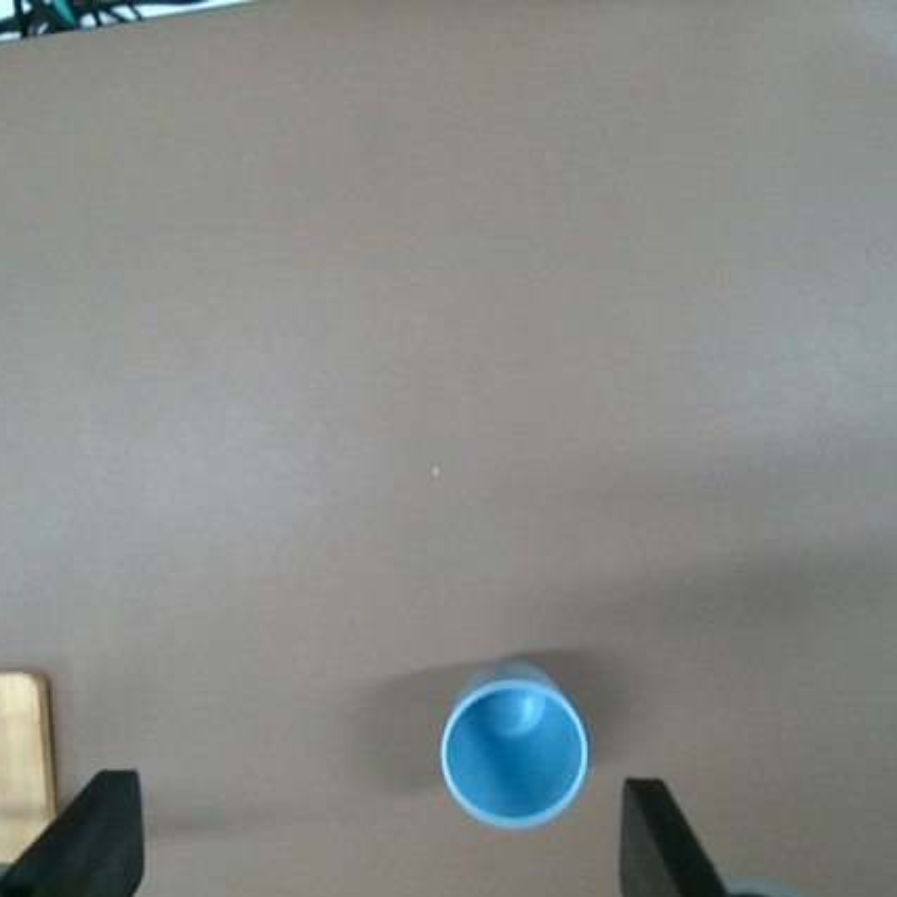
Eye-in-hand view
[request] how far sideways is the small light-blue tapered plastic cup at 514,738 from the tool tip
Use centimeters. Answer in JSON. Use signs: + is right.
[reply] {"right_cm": 6.3}
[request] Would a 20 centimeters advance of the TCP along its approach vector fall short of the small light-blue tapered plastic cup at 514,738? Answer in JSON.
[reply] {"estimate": true}
